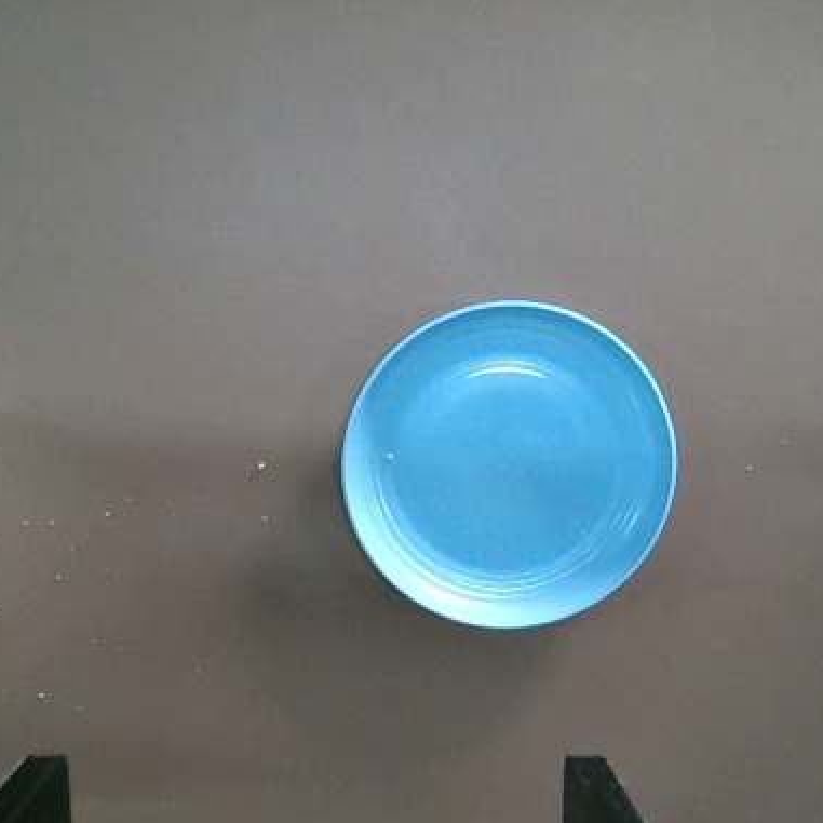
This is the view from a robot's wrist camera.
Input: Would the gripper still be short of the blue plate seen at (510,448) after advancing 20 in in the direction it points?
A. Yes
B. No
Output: B
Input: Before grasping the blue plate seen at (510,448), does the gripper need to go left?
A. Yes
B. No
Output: B
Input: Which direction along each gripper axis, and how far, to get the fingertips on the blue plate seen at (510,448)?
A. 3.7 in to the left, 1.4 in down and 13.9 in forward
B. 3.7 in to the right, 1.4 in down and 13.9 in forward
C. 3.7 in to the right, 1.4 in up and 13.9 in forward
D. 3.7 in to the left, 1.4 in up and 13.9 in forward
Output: C
